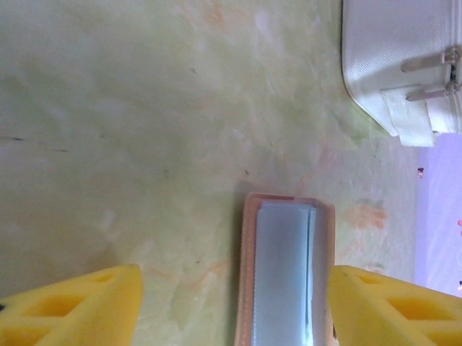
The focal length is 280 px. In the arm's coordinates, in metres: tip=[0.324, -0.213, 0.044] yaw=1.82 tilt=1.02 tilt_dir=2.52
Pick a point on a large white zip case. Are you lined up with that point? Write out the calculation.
Large white zip case: pixel (401, 50)
Spot straight below the gripper: (171, 248)
Gap right in the picture ≈ 0.184 m
Gap up in the picture ≈ 0.140 m
Picture right, in the arm's axes = (cos(yaw), sin(yaw)) = (cos(1.82), sin(1.82)) = (-0.247, 0.969)
Picture up, in the arm's axes = (-sin(yaw), cos(yaw)) = (-0.969, -0.247)
Move = gap right × picture right + gap up × picture up = 0.184 × (-0.247, 0.969) + 0.140 × (-0.969, -0.247) = (-0.181, 0.144) m
New position = tip + move = (0.324, -0.213) + (-0.181, 0.144) = (0.143, -0.069) m
Length of the move = √((-0.181)² + 0.144²) = 0.231 m
Lined up (within 0.02 m)? 0.231 ≥ 0.02, so no
